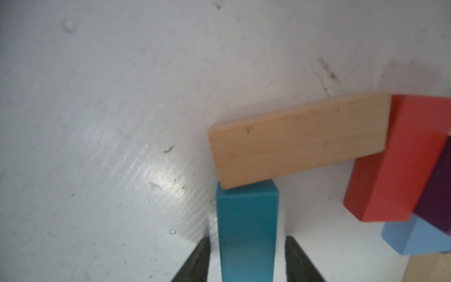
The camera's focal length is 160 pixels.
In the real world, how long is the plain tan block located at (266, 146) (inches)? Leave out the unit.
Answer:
3.1
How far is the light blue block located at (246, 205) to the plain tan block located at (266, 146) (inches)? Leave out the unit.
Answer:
1.0
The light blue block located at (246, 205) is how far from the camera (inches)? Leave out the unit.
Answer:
2.8
